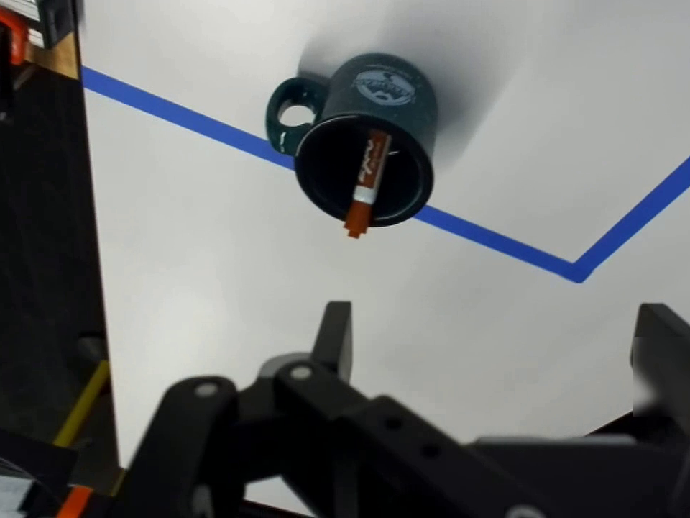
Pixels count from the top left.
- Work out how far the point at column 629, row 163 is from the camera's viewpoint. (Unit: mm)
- 426 mm
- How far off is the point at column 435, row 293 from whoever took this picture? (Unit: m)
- 0.614 m
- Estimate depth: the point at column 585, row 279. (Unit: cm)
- 53.8 cm
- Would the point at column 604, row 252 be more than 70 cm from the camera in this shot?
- No
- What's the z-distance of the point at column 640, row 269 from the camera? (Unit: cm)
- 51.2 cm
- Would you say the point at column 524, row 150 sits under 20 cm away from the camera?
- No
